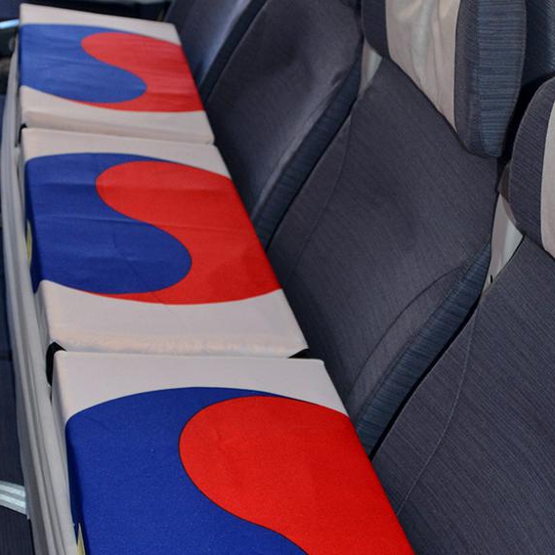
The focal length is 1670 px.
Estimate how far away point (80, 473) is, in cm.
177.0
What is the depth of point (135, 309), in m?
2.08
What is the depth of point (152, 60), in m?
2.89
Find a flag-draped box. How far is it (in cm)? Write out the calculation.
Pixel: (147, 250)
Endpoints: (21, 162), (301, 350)
Size in pixels = sqrt((301 - 21)**2 + (350 - 162)**2) = 337 px
Actual size ~ 44.6 cm
Distance = focal length * actual size / size in pixels = 1670 * 44.6 / 337 = 221.0 cm
